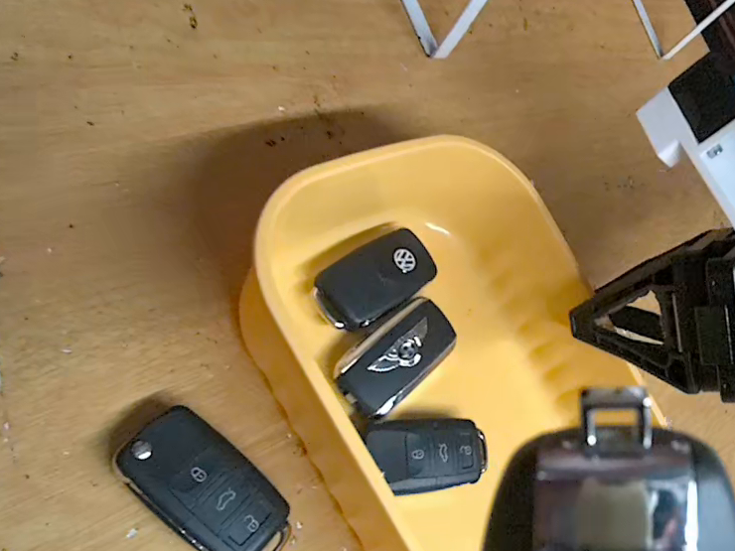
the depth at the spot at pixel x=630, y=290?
about 0.306m
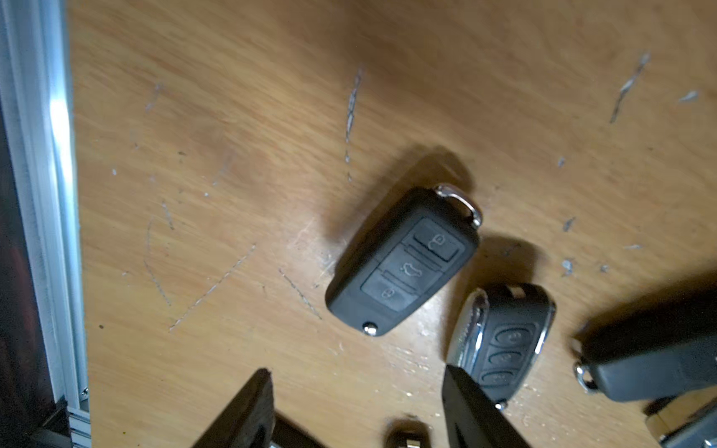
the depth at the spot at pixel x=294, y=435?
about 0.189m
